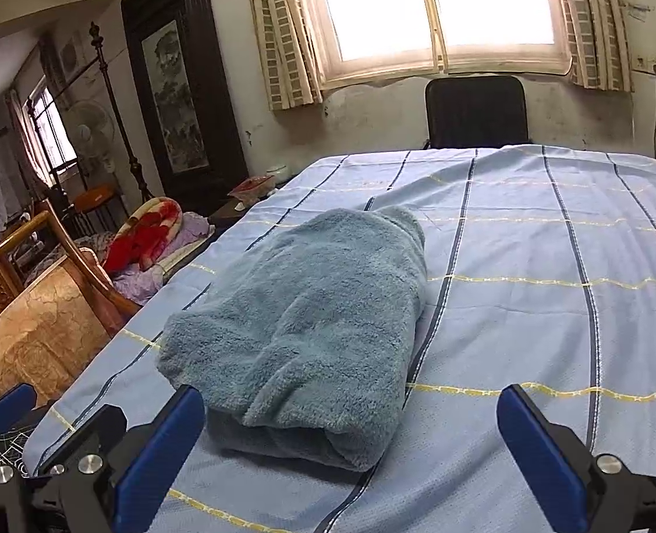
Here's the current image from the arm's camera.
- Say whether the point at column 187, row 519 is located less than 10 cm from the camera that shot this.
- No.
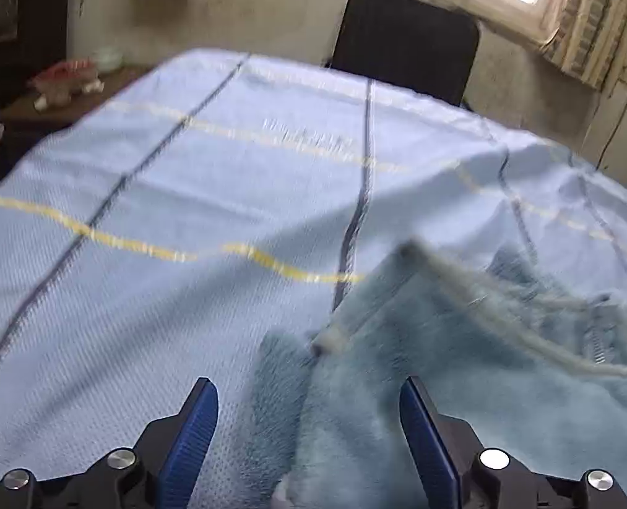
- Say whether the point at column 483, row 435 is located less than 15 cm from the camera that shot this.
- Yes.
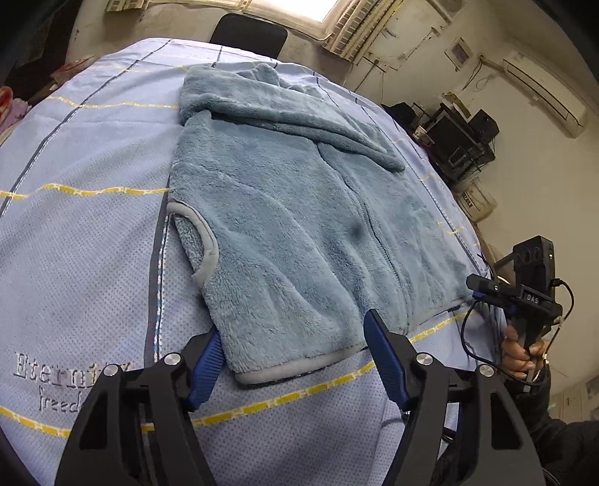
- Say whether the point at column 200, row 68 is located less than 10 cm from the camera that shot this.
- No.
